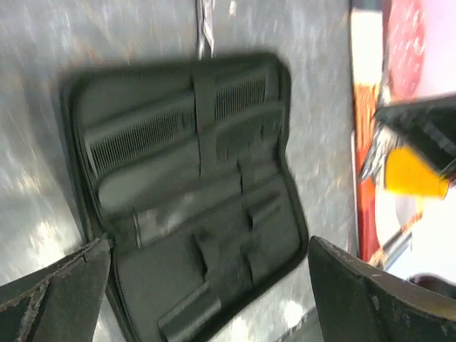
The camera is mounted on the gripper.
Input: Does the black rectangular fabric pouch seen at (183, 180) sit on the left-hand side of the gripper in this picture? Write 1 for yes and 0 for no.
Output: 1
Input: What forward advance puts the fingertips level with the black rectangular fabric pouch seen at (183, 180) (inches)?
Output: 3.8 in.
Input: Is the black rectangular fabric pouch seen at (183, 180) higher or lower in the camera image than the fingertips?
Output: Higher.
